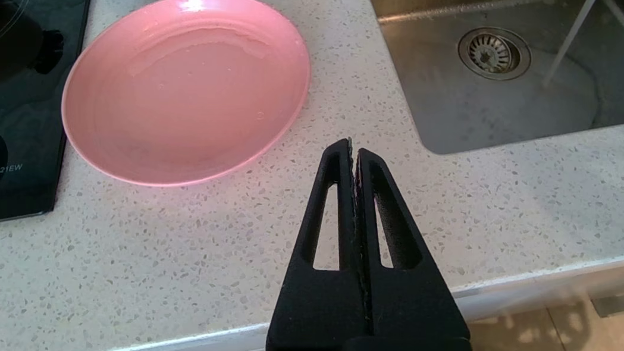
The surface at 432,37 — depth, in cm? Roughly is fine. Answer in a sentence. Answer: It's roughly 64 cm from the lens.
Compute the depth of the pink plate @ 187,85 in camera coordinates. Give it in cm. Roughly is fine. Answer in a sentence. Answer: Its depth is about 34 cm.
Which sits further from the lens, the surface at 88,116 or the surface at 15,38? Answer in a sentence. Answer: The surface at 15,38 is further away.
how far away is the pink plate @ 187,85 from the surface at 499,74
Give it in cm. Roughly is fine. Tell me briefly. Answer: Approximately 49 cm.
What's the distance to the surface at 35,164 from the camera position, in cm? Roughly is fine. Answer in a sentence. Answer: It's about 31 cm away.
